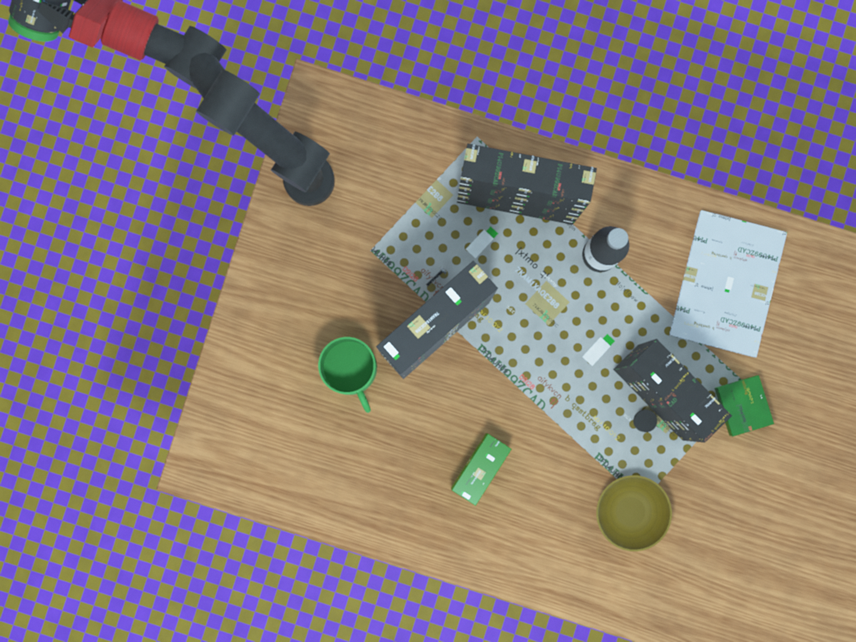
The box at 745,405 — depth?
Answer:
2.44 m.
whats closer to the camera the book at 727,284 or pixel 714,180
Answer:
The book at 727,284.
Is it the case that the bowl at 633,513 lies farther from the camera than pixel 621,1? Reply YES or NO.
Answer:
NO.
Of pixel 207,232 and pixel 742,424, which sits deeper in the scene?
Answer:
Pixel 207,232.
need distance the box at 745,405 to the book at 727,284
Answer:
0.20 m.
